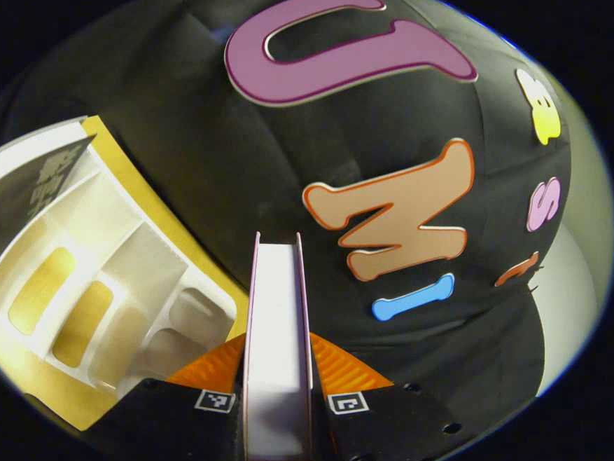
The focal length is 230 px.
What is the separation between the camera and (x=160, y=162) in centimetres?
34.1

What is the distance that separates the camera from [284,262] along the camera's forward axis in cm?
14.6

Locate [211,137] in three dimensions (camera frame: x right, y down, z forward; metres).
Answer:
(-0.147, -0.170, 0.304)

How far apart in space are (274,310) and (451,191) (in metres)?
0.380

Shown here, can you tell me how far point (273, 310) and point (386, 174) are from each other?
0.983ft

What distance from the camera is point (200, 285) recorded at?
0.250 metres

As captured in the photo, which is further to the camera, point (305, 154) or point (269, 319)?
point (305, 154)

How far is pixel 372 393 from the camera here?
6.2cm

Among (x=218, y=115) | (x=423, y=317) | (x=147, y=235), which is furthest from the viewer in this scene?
(x=423, y=317)

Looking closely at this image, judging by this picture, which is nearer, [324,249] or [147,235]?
[147,235]

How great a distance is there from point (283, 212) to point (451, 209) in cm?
32.6

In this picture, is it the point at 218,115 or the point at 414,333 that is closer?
the point at 218,115

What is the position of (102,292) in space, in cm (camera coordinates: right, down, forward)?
(-30.5, 10.4, 21.9)

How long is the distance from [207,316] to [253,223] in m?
0.219

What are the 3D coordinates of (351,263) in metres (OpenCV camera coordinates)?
(0.097, 0.081, 0.478)

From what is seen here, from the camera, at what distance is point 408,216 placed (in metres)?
0.377

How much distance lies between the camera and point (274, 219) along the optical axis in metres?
0.405

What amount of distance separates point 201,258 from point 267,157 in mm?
336

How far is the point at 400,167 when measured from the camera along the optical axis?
1.061 ft

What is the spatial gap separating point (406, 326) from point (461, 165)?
2.234ft

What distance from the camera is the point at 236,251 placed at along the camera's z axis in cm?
47.8

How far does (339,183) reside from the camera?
34.7cm

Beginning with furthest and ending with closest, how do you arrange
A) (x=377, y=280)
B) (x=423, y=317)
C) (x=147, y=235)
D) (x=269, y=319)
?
1. (x=423, y=317)
2. (x=377, y=280)
3. (x=147, y=235)
4. (x=269, y=319)
